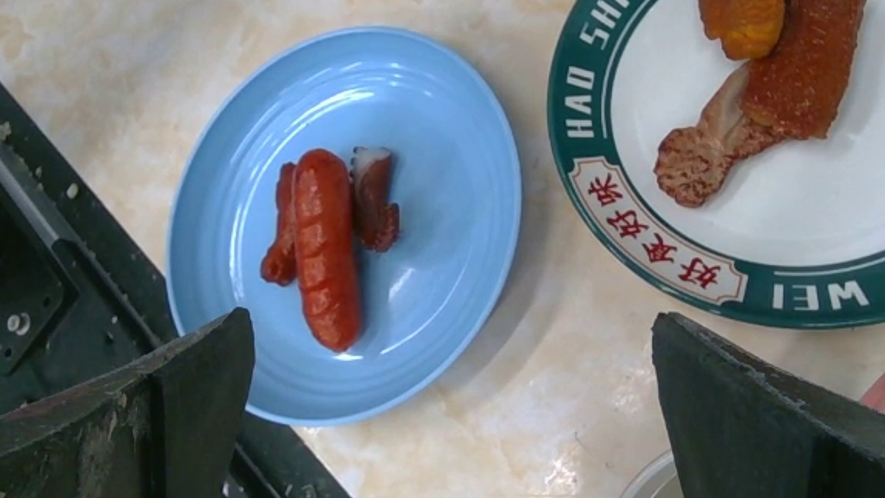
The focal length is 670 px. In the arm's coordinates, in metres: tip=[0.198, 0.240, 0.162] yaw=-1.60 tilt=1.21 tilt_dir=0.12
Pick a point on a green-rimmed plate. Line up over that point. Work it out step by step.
Green-rimmed plate: at (861, 224)
Where the gripper would land: (588, 388)
Gap right in the image ~ 0.111 m
Gap up in the image ~ 0.056 m
Image right, in the arm's axes = (cos(yaw), sin(yaw)) = (cos(-1.60), sin(-1.60)) = (-0.029, -1.000)
Image up, in the arm's axes = (-sin(yaw), cos(yaw)) = (1.000, -0.029)
Move = gap right * image right + gap up * image up = 0.111 * (-0.029, -1.000) + 0.056 * (1.000, -0.029) = (0.053, -0.113) m
Target = tip + move = (0.198, 0.240) + (0.053, -0.113) = (0.251, 0.127) m
Length of the move = sqrt(0.053**2 + (-0.113)**2) = 0.125 m
Lined up before moving (within 0.02 m)? 0.125 >= 0.02, so no
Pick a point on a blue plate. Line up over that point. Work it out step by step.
Blue plate: at (370, 87)
Where the gripper would land: (588, 388)
Gap right in the image ~ -0.103 m
Gap up in the image ~ 0.157 m
Image right, in the arm's axes = (cos(yaw), sin(yaw)) = (cos(-1.60), sin(-1.60)) = (-0.029, -1.000)
Image up, in the arm's axes = (-sin(yaw), cos(yaw)) = (1.000, -0.029)
Move = gap right * image right + gap up * image up = -0.103 * (-0.029, -1.000) + 0.157 * (1.000, -0.029) = (0.160, 0.098) m
Target = tip + move = (0.198, 0.240) + (0.160, 0.098) = (0.358, 0.338) m
Length of the move = sqrt(0.160**2 + 0.098**2) = 0.188 m
Lined up before moving (within 0.02 m)? 0.188 >= 0.02, so no
